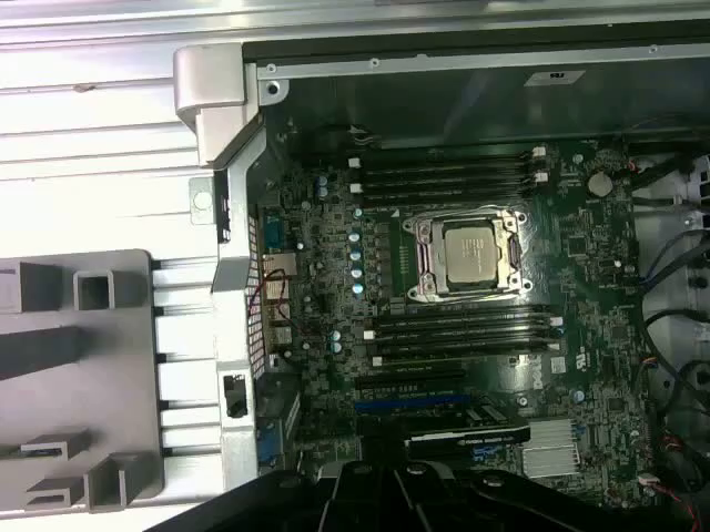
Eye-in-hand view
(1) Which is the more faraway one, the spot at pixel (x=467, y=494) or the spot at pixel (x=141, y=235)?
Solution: Probably the spot at pixel (x=141, y=235).
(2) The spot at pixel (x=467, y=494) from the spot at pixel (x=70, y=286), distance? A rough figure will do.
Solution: My estimate is 371 millimeters.
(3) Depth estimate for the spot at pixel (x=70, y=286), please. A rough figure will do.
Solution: Approximately 366 millimeters.
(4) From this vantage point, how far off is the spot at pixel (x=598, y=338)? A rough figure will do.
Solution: It's roughly 359 millimeters from the lens.
